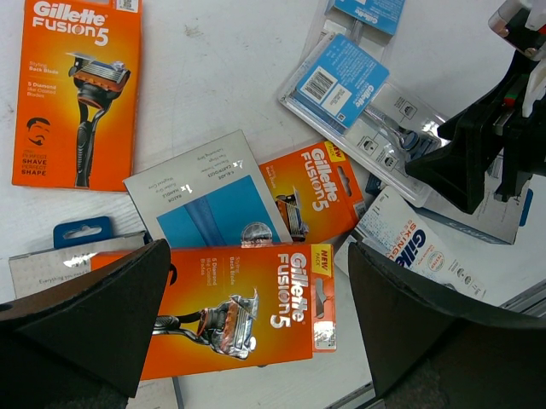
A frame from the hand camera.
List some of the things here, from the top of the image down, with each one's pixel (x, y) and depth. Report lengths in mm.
- clear plastic blister pack: [328, 19]; 389 mm
- orange razor box: [80, 67]; 308 mm
- clear plastic blister pack: [339, 90]; 340 mm
- orange razor box: [316, 193]; 354 mm
- white and blue box: [214, 193]; 294 mm
- white Gillette box: [396, 229]; 361 mm
- grey box: [34, 273]; 285 mm
- orange razor box: [227, 308]; 272 mm

